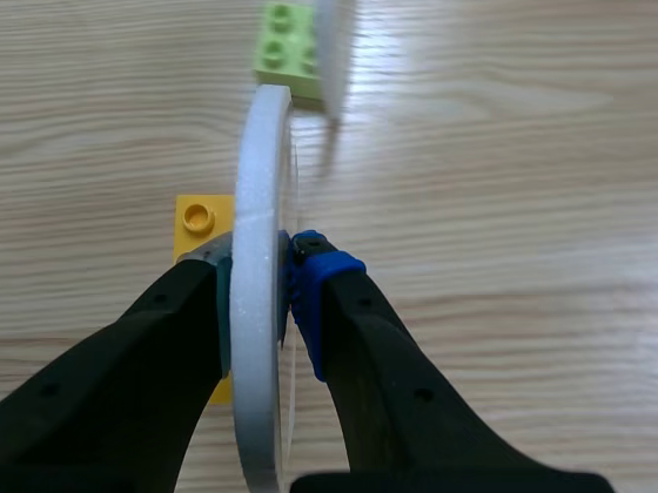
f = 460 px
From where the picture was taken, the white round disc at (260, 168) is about 8.9 centimeters away.
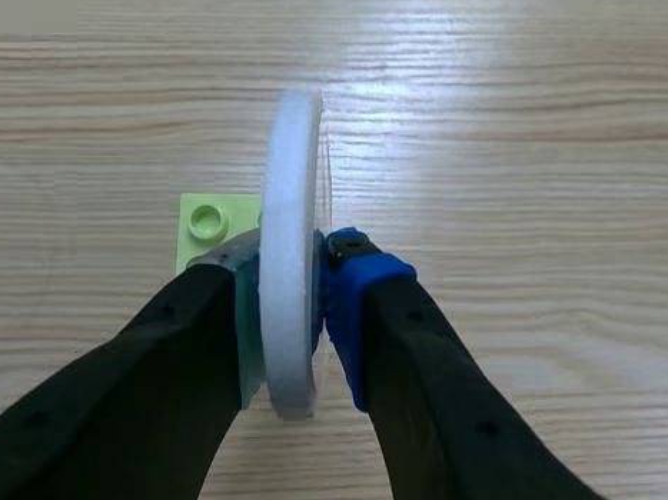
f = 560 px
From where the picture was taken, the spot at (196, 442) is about 9.4 centimeters away.
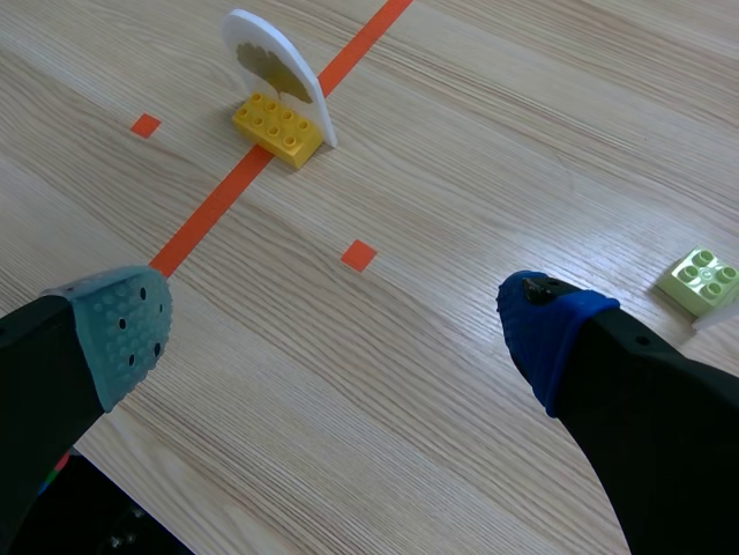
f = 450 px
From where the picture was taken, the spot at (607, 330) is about 8.3 centimeters away.
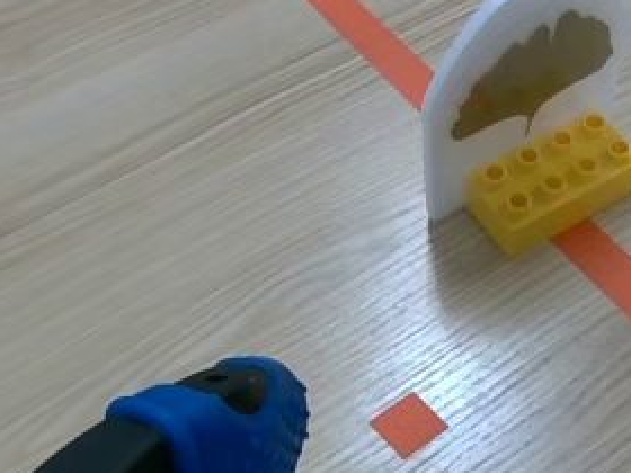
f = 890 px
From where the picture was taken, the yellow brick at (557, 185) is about 32.7 centimeters away.
